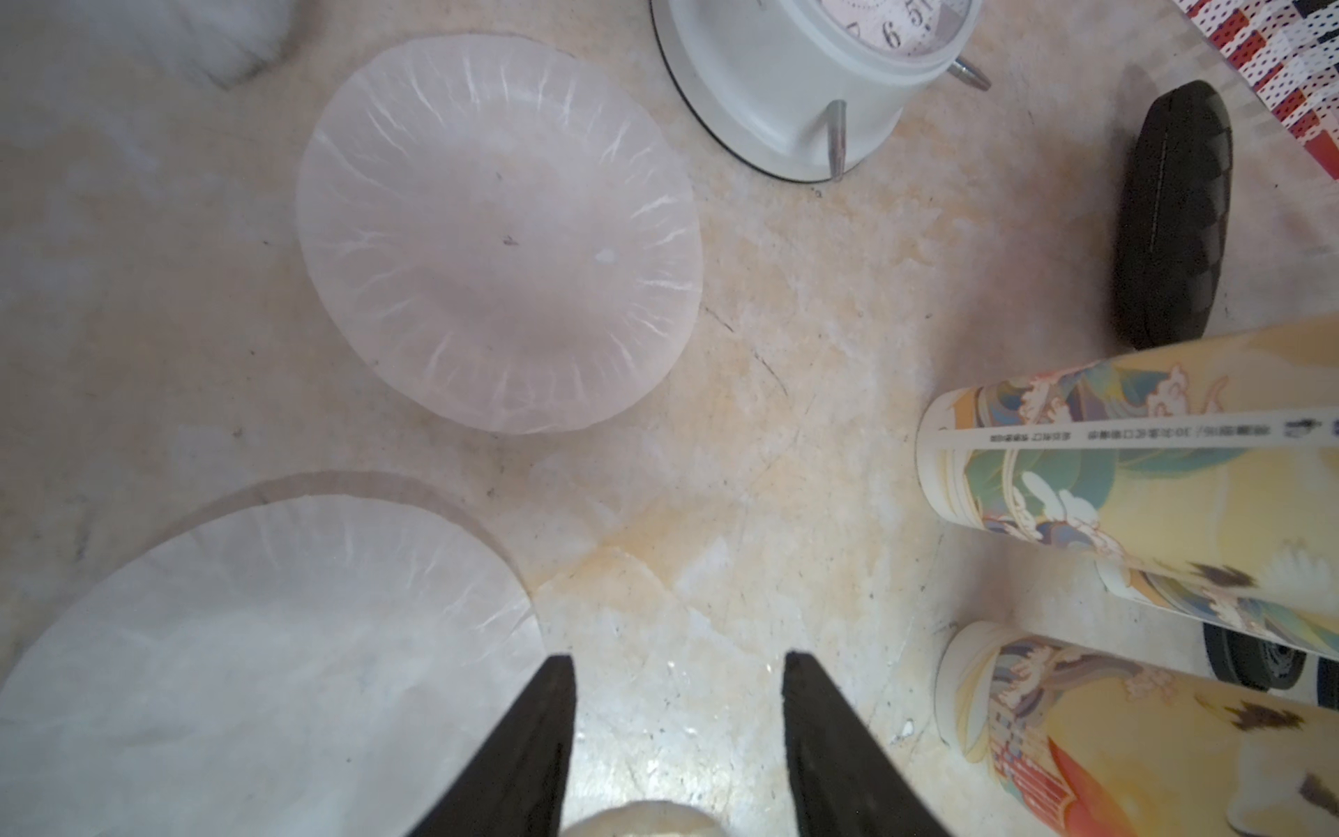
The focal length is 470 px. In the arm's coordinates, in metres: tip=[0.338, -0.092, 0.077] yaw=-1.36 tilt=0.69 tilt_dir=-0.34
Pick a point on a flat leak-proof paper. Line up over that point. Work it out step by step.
Flat leak-proof paper: pixel (501, 233)
Where the gripper would land: (597, 595)
Error right in the picture ≈ -0.034 m
Error up in the picture ≈ 0.110 m
Picture right, in the arm's axes = (cos(yaw), sin(yaw)) = (cos(-1.36), sin(-1.36)) = (0.209, -0.978)
Picture up, in the arm's axes = (-sin(yaw), cos(yaw)) = (0.978, 0.209)
Move = error right × picture right + error up × picture up = -0.034 × (0.209, -0.978) + 0.110 × (0.978, 0.209) = (0.100, 0.056) m
Target = tip + move = (0.338, -0.092) + (0.100, 0.056) = (0.438, -0.036) m
Length of the move = √(0.100² + 0.056²) = 0.115 m
Lined up already (within 0.02 m)? 0.115 ≥ 0.02, so no
